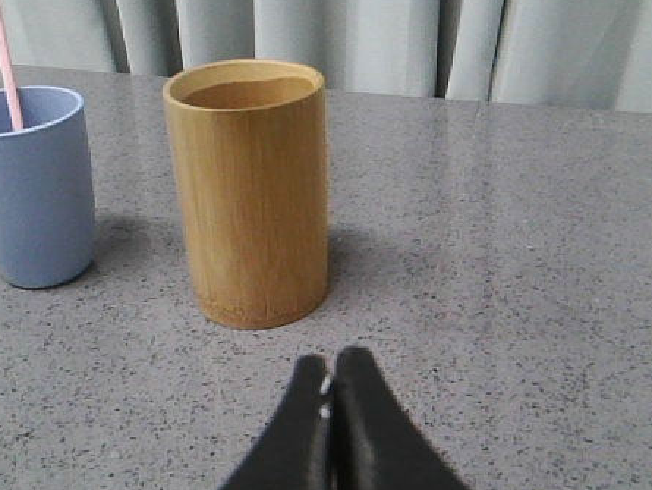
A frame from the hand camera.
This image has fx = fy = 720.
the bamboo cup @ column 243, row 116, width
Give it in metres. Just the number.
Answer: 0.075
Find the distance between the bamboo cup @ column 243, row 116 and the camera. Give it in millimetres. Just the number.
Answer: 335
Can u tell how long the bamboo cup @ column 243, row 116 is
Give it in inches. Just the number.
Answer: 5.8
